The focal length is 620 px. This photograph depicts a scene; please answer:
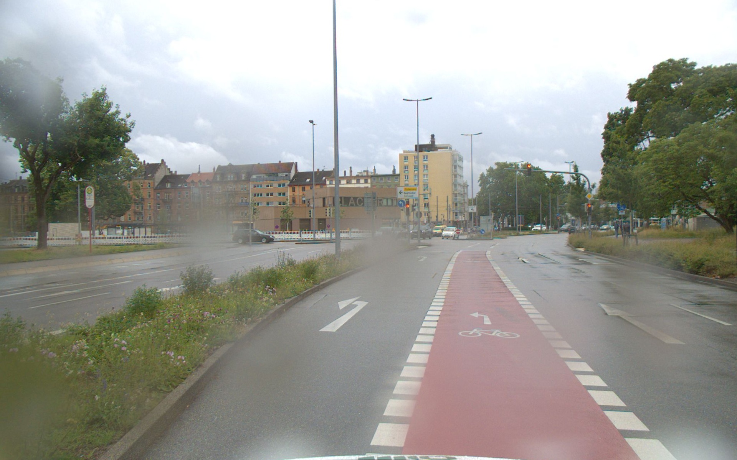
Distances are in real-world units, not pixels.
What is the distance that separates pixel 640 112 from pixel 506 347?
73.1m

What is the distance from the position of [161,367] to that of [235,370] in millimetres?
1264

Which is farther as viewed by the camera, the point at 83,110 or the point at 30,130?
the point at 83,110

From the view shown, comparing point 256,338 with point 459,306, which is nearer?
point 256,338

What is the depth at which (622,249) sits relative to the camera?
31.0 metres

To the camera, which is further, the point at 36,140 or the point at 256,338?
the point at 36,140

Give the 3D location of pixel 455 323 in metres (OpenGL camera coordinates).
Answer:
(1.32, -1.52, -10.14)

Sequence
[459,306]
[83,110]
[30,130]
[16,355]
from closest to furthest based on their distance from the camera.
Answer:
[16,355]
[459,306]
[30,130]
[83,110]

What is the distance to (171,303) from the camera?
11.0 meters

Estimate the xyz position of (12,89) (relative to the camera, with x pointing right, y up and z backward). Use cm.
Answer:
(-2079, 751, -3554)

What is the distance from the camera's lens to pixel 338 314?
11186 mm

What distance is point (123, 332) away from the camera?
27.6 feet

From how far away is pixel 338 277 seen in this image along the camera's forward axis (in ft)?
60.7

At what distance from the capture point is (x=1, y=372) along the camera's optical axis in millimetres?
5862

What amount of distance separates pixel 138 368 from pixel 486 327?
5.87 metres

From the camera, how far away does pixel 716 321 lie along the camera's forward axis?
1053cm

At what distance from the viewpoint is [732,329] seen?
32.0 ft

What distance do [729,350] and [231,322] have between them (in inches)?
263

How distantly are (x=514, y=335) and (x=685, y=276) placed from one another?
14.3m

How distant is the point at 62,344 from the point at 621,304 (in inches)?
415

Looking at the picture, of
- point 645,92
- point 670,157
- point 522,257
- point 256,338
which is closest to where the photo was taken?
point 256,338

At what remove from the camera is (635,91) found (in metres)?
75.4

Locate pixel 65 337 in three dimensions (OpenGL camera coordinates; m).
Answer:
(-3.76, -1.29, -7.54)
